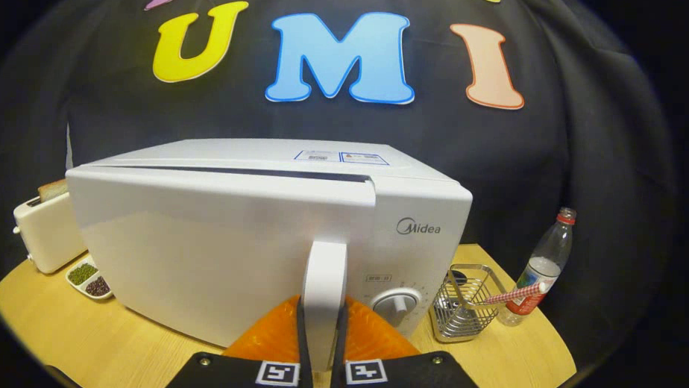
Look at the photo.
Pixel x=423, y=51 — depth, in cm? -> I'd estimate 45 centimetres.
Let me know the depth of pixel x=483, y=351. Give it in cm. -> Around 21 centimetres.
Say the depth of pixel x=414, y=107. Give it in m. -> Somewhere near 0.49 metres.
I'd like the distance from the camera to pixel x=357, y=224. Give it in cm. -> Roughly 13 centimetres.
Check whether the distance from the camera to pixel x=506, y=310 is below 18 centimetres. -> no
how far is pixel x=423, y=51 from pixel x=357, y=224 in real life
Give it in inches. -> It's about 21 inches.
